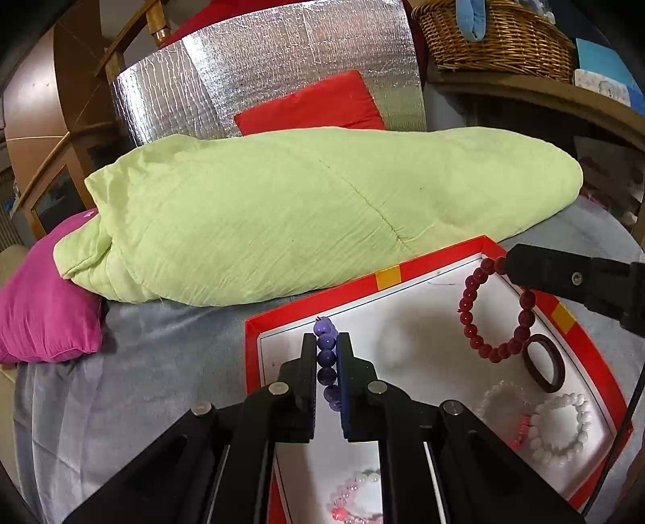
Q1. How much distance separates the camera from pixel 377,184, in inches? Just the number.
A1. 8.8

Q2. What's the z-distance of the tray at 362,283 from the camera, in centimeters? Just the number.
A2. 22.4

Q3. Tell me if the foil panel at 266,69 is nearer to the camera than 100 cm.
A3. yes

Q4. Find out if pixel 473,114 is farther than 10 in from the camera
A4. yes

